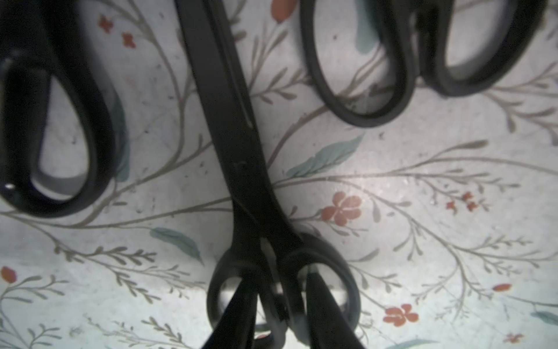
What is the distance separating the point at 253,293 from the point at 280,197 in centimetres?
3.9

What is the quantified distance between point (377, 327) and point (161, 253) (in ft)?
0.390

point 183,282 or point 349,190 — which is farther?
point 183,282

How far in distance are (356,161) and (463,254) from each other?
6.7cm

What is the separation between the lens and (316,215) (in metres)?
0.079

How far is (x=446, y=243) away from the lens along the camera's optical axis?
0.274 feet

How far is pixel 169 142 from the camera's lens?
6.9 centimetres

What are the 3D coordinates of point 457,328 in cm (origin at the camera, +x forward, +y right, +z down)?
(10.6, 9.7, 7.9)

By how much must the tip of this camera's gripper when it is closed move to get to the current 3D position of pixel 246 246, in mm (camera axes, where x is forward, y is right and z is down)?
(-13, -14, -22)

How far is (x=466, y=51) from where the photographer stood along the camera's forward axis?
0.056m

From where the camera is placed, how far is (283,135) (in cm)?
6.7

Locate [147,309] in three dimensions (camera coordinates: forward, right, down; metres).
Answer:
(0.105, -0.071, 0.068)

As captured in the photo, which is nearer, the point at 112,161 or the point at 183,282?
the point at 112,161

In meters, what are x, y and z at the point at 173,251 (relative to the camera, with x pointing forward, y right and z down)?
(0.089, -0.048, 0.033)

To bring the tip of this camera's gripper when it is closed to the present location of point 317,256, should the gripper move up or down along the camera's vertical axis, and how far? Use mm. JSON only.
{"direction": "up", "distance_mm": 19}

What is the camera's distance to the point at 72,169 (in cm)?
7.4

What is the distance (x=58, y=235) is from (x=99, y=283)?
30 mm

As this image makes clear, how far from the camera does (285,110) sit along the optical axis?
0.064 meters

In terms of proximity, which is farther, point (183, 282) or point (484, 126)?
point (183, 282)

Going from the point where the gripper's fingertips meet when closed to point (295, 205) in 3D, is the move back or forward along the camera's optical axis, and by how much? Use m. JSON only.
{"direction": "back", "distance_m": 0.017}

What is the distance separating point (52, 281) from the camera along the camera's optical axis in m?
0.098

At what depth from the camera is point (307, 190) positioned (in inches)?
2.96

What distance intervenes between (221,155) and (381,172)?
58mm

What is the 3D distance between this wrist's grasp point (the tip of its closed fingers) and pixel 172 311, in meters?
0.062
